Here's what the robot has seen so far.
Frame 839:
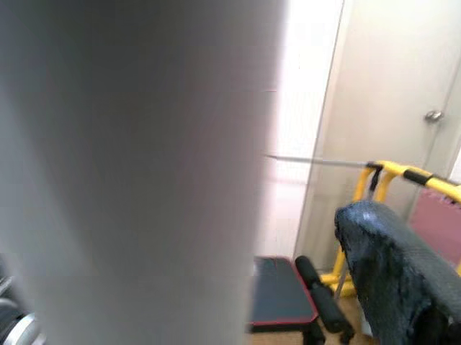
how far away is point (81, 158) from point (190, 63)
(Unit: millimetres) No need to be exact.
About 55 mm.
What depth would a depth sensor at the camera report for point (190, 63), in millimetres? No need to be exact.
The depth is 109 mm.
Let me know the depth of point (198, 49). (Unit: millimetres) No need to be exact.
Point (198, 49) sits about 109 mm away.
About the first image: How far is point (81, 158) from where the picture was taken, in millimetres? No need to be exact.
I'd estimate 110 mm.
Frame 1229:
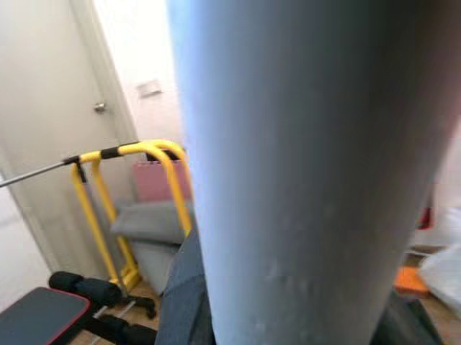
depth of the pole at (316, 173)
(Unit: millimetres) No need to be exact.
Its depth is about 65 mm.
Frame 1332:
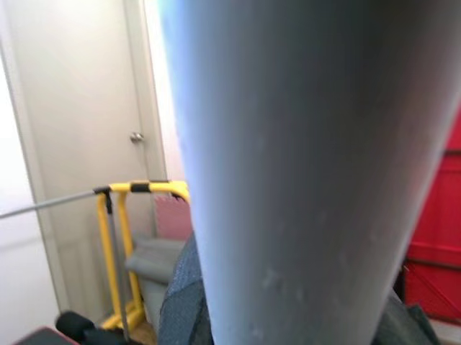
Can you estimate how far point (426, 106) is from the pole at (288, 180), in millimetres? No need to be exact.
Just about 32 mm.
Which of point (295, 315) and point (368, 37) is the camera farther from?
That's point (295, 315).
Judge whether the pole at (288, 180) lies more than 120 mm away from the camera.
No.
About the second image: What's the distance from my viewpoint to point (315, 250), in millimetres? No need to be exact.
I'd estimate 71 mm.
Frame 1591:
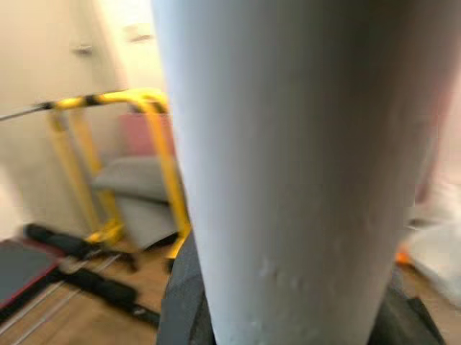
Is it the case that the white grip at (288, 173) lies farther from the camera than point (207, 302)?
No.
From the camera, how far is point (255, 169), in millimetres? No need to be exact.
The camera is 44 mm from point (255, 169).
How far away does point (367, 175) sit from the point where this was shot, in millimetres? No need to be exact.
About 43 mm from the camera.
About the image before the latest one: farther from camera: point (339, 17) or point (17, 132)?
Point (17, 132), by depth.
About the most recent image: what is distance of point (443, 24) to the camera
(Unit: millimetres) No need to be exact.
38 mm or so.
